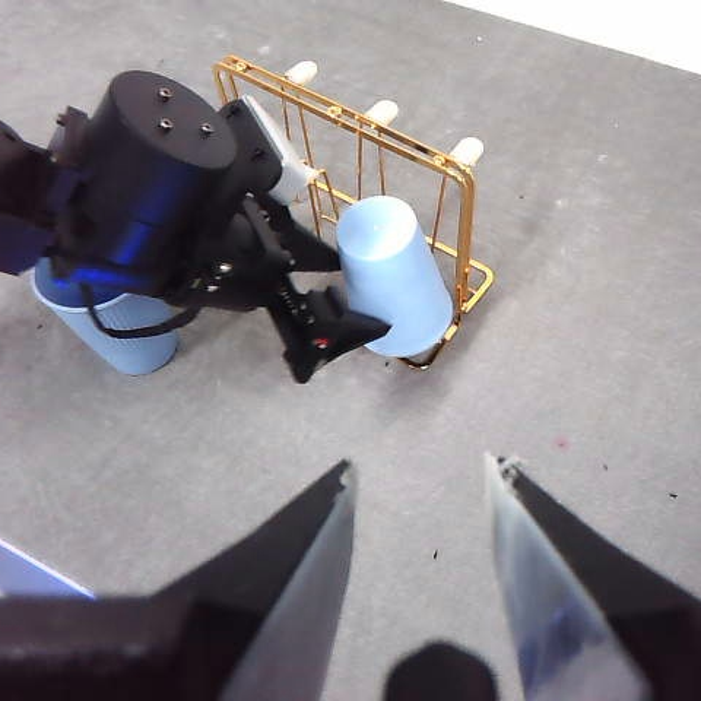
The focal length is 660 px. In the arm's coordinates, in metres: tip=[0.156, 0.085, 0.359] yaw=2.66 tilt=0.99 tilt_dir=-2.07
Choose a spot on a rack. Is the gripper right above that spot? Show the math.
Rack: pixel (378, 124)
Going straight down, the gripper lands: below the picture
Offset right in the picture: about -0.030 m
Offset up in the picture: about 0.302 m
Picture right, in the arm's axes = (cos(yaw), sin(yaw)) = (cos(2.66), sin(2.66)) = (-0.886, 0.463)
Picture up, in the arm's axes = (-sin(yaw), cos(yaw)) = (-0.463, -0.886)
Move = offset right * picture right + offset up * picture up = -0.030 * (-0.886, 0.463) + 0.302 * (-0.463, -0.886) = (-0.113, -0.281) m
Goal = tip + move = (0.156, 0.085) + (-0.113, -0.281) = (0.043, -0.196) m
Length of the move = sqrt((-0.113)^2 + (-0.281)^2) = 0.303 m
Lined up (within 0.02 m)? 0.303 >= 0.02, so no
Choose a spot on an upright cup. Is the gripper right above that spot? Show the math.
Upright cup: pixel (135, 354)
Going straight down, the gripper lands: below the picture
Offset right in the picture: about -0.215 m
Offset up in the picture: about 0.233 m
Picture right, in the arm's axes = (cos(yaw), sin(yaw)) = (cos(2.66), sin(2.66)) = (-0.886, 0.463)
Picture up, in the arm's axes = (-sin(yaw), cos(yaw)) = (-0.463, -0.886)
Move = offset right * picture right + offset up * picture up = -0.215 * (-0.886, 0.463) + 0.233 * (-0.463, -0.886) = (0.083, -0.306) m
Goal = tip + move = (0.156, 0.085) + (0.083, -0.306) = (0.239, -0.221) m
Length of the move = sqrt(0.083^2 + (-0.306)^2) = 0.317 m
Lined up (within 0.02 m)? 0.317 >= 0.02, so no
